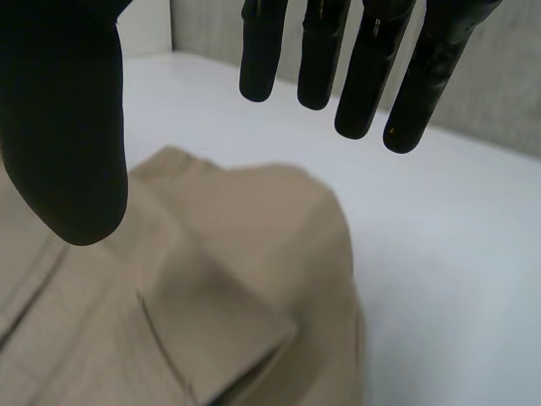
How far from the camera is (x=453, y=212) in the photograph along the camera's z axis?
482 millimetres

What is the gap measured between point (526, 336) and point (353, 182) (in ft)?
0.83

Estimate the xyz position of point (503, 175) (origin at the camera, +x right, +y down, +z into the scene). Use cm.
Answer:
(31.9, -3.8, 54.2)

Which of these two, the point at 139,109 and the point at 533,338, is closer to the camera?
the point at 533,338

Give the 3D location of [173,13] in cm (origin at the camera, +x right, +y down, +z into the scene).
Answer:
(-23.2, -45.3, 91.3)

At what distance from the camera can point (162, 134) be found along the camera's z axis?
0.62 m

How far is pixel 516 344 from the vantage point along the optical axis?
0.35m

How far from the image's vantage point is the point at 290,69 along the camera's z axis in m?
0.78

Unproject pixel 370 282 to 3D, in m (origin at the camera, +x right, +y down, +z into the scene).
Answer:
(0.103, 0.082, 0.407)

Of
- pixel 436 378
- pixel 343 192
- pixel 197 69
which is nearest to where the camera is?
pixel 436 378

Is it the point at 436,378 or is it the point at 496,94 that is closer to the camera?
the point at 436,378

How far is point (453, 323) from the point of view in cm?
37.2

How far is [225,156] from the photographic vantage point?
58.6 centimetres

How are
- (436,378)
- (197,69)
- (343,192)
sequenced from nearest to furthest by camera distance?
(436,378)
(343,192)
(197,69)

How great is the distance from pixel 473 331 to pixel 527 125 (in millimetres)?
354

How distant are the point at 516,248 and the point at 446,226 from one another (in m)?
0.07

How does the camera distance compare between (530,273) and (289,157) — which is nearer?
(530,273)

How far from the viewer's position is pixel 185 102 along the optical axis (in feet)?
2.31

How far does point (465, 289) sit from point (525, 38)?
363mm

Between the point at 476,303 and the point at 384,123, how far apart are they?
0.35 m

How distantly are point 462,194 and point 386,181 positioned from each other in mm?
95

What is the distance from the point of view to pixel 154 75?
79.1 centimetres

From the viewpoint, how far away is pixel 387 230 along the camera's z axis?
46.0cm
